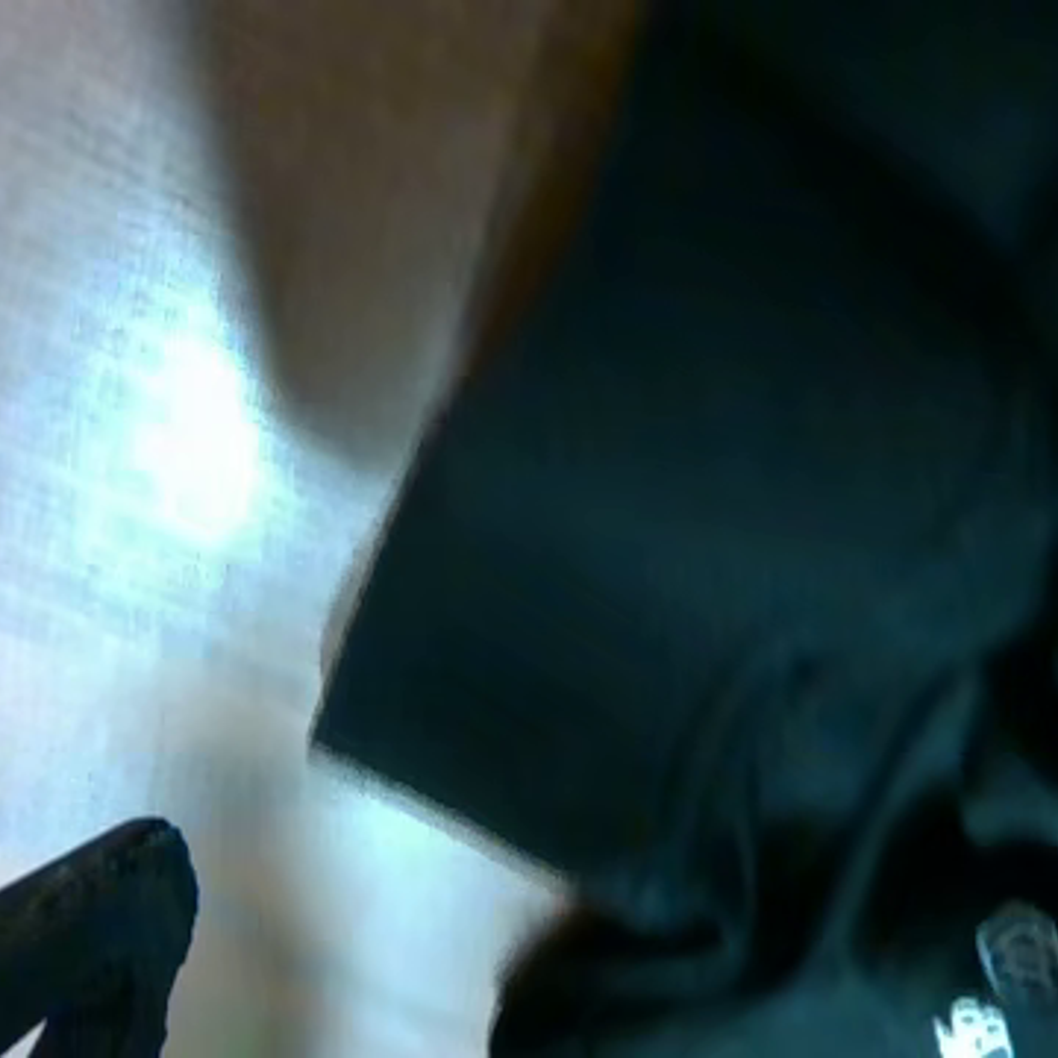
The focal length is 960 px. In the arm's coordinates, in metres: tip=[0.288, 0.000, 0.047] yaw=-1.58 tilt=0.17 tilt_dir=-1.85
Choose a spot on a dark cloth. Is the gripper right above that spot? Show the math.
Dark cloth: at (991, 498)
Going straight down, the gripper lands at: (575, 579)
Gap right in the image ≈ 0.060 m
Gap up in the image ≈ 0.014 m
Image right, in the arm's axes = (cos(yaw), sin(yaw)) = (cos(-1.58), sin(-1.58)) = (-0.009, -1.000)
Image up, in the arm's axes = (-sin(yaw), cos(yaw)) = (1.000, -0.009)
Move = gap right * image right + gap up * image up = 0.060 * (-0.009, -1.000) + 0.014 * (1.000, -0.009) = (0.013, -0.060) m
Goal = tip + move = (0.288, 0.000) + (0.013, -0.060) = (0.301, -0.060) m
Distance to move = sqrt(0.013^2 + (-0.060)^2) = 0.061 m
Lined up (within 0.02 m)? 0.061 >= 0.02, so no
